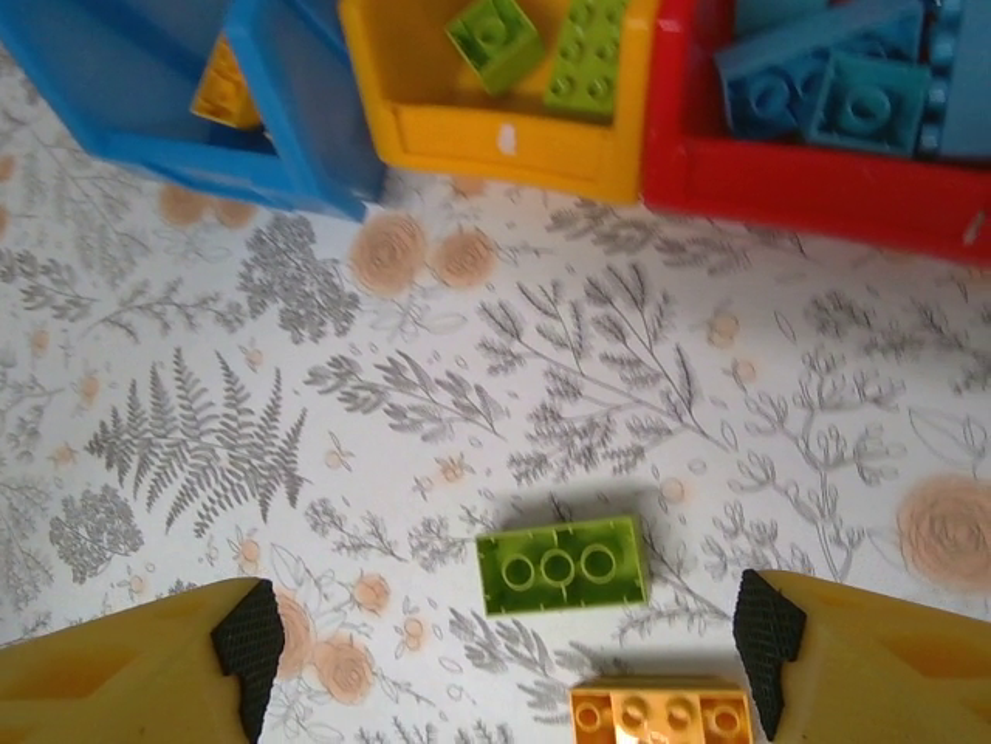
Which vertical edge of the frame is the closest one to the blue lego at x=771, y=73, right or left? right
Suppose the blue lego at x=771, y=73 is dragged straight away from the lime green lego at x=579, y=564. Which way does it move in the camera's view, left or right? right
With columns numbered from the right edge, is the column shift that would bring the blue bin at x=118, y=65 to the centre negative or positive? negative
